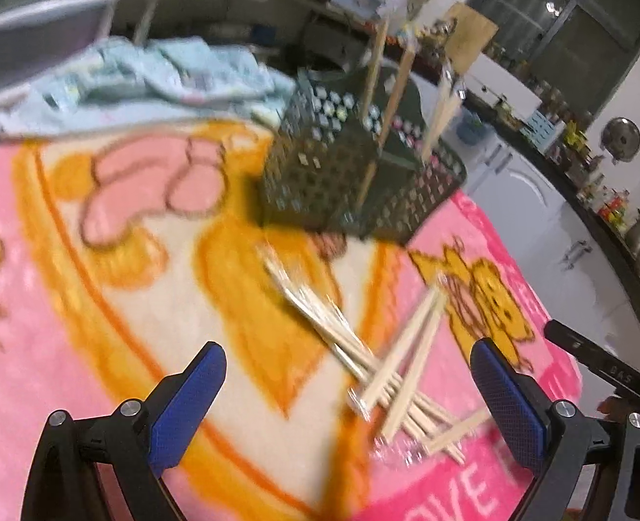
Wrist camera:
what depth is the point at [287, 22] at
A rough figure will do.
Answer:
115 centimetres, roughly.
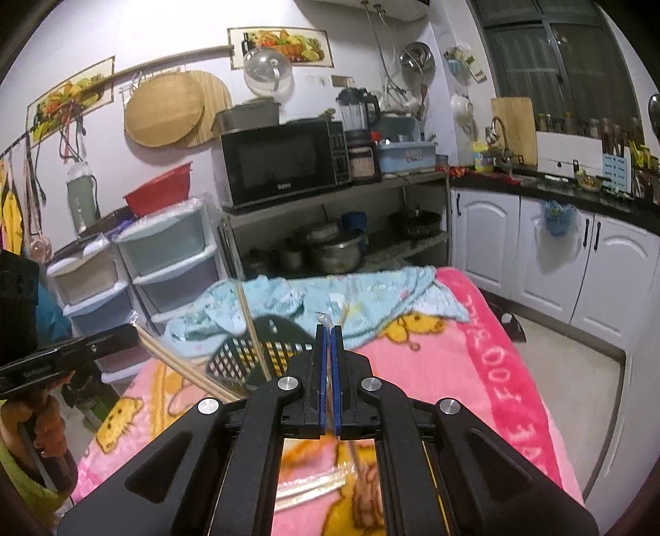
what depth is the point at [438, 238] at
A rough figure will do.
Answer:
133 centimetres, roughly.
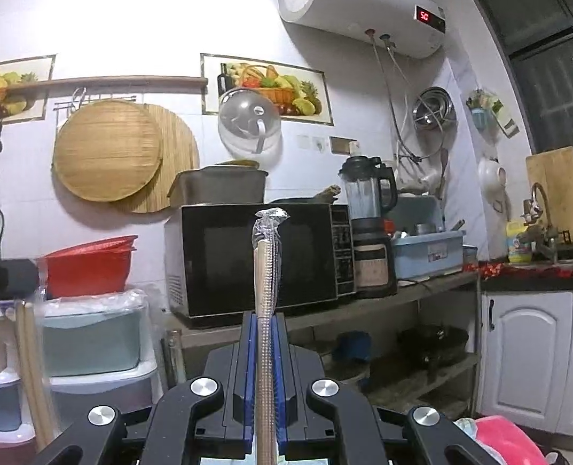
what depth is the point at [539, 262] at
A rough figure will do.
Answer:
120 centimetres, roughly.
